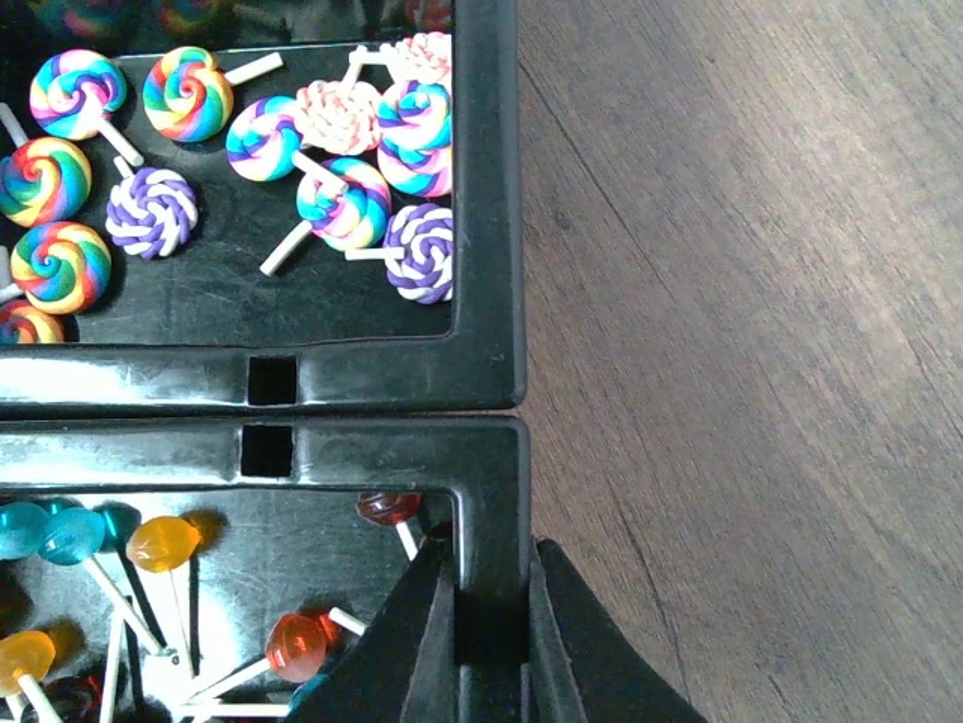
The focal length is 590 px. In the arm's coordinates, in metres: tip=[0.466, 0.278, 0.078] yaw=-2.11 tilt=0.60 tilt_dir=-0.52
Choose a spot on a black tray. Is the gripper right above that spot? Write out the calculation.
Black tray: at (196, 332)
Spot straight below the gripper: (488, 573)
Error right in the image ~ -0.081 m
Error up in the image ~ 0.053 m
Image right, in the arm's axes = (cos(yaw), sin(yaw)) = (cos(-2.11), sin(-2.11)) = (-0.513, -0.858)
Image up, in the arm's axes = (-sin(yaw), cos(yaw)) = (0.858, -0.513)
Move = error right * image right + error up * image up = -0.081 * (-0.513, -0.858) + 0.053 * (0.858, -0.513) = (0.087, 0.042) m
Target = tip + move = (0.466, 0.278) + (0.087, 0.042) = (0.553, 0.320) m
Distance to move = sqrt(0.087**2 + 0.042**2) = 0.097 m
Lined up (within 0.02 m)? 0.097 >= 0.02, so no
